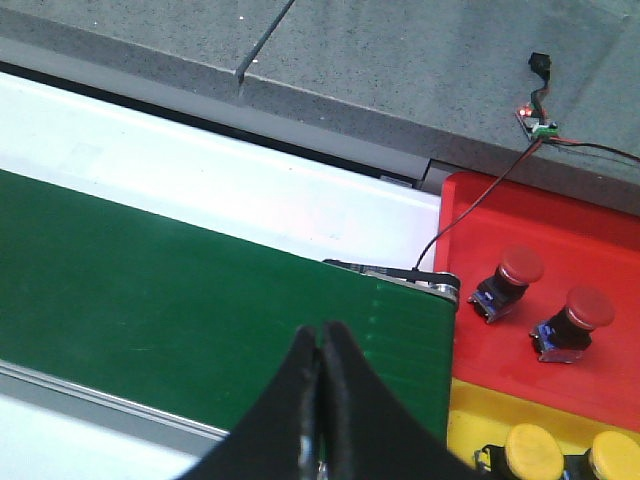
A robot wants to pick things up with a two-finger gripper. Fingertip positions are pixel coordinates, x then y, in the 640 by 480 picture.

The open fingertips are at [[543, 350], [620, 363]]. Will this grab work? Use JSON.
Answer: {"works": false, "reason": "slips"}

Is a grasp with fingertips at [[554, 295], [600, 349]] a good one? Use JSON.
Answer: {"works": true}

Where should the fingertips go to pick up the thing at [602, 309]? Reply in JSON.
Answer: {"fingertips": [[530, 319], [616, 325]]}

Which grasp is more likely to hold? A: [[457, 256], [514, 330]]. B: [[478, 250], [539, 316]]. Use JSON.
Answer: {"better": "B", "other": "slips"}

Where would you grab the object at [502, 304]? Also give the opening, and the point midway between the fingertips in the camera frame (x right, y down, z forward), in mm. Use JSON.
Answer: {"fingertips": [[479, 262], [538, 301]], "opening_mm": 59, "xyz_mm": [172, 48, 445]}

